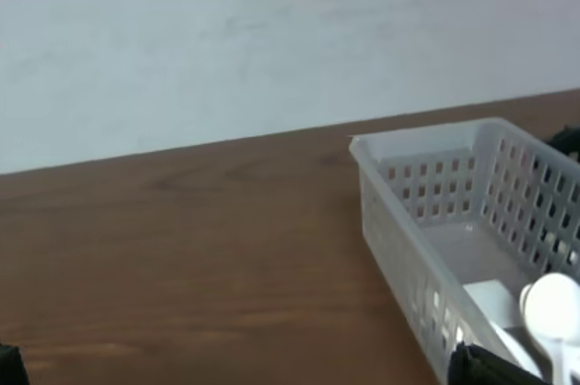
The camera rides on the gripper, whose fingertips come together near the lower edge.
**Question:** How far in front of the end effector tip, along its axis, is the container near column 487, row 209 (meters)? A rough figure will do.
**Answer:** roughly 0.28 m

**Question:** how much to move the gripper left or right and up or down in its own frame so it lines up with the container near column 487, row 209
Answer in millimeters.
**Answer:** right: 219 mm / down: 98 mm

